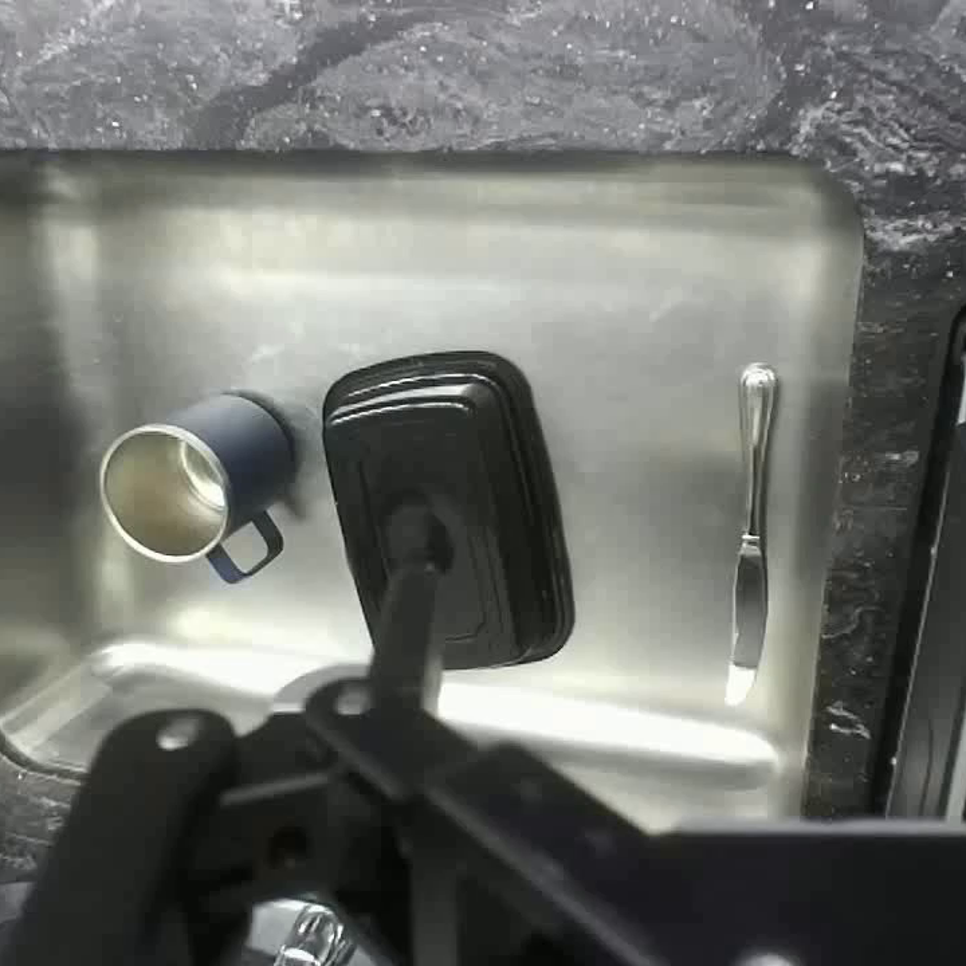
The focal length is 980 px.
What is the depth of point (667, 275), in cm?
59.6
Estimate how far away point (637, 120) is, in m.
0.432
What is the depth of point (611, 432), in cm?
63.7
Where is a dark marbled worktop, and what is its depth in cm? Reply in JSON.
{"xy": [505, 75], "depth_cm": 43.9}
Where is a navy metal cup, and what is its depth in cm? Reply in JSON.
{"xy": [231, 455], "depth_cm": 62.8}
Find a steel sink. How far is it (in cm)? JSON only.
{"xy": [666, 321], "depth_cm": 60.5}
